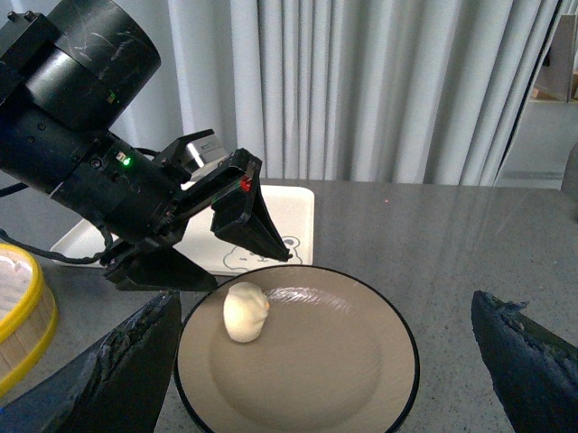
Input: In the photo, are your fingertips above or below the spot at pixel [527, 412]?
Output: Above
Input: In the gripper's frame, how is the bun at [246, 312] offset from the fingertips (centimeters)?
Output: 5.1 left; 18.3 down; 18.3 forward
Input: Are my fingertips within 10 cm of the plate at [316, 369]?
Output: No
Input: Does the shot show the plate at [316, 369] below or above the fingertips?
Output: Below
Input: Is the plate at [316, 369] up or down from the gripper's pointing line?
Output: down
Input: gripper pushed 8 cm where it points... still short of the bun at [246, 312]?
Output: Yes
